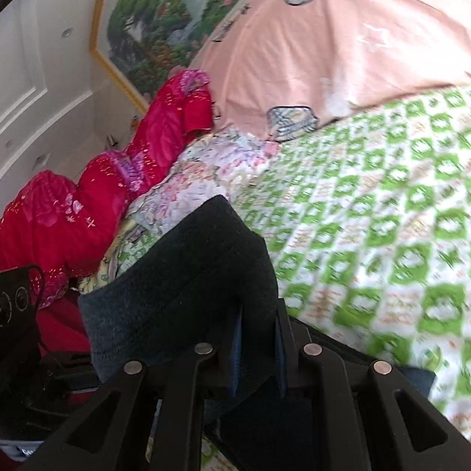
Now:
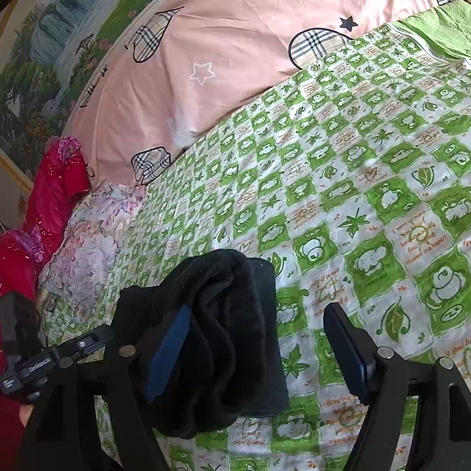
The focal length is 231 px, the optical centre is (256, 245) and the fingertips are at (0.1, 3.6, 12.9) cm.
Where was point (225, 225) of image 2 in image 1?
[382, 252]
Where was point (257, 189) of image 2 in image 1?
[433, 224]
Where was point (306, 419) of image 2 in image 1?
out of view
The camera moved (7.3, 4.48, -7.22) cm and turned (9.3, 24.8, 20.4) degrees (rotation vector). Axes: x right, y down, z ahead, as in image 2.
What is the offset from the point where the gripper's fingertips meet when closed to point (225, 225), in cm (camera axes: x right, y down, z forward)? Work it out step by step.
In image 1: (382, 252)
Lens distortion: too large to triangulate
Depth by eye ≈ 31.2 cm
Right of the camera ≈ -4.3 cm
Down from the camera ≈ -2.8 cm
Offset = (right, down, depth) − fingertips = (-4.3, -2.8, 31.2) − (0.1, 3.6, 12.9) = (-4.4, -6.4, 18.3) cm
Between the fingers? no
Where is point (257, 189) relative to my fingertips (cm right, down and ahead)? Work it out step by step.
In image 1: (433, 224)
Lens distortion: too large to triangulate
Depth by eye ≈ 31.3 cm
Right of the camera = (x − centre x) × depth / focal length = (257 − 256) × 31.3 / 231 = 0.1 cm
Down from the camera = (y − centre y) × depth / focal length = (189 − 245) × 31.3 / 231 = -7.6 cm
Offset = (right, down, depth) − fingertips = (0.1, -7.6, 31.3) − (0.1, 3.6, 12.9) = (0.0, -11.2, 18.4) cm
Between the fingers? no
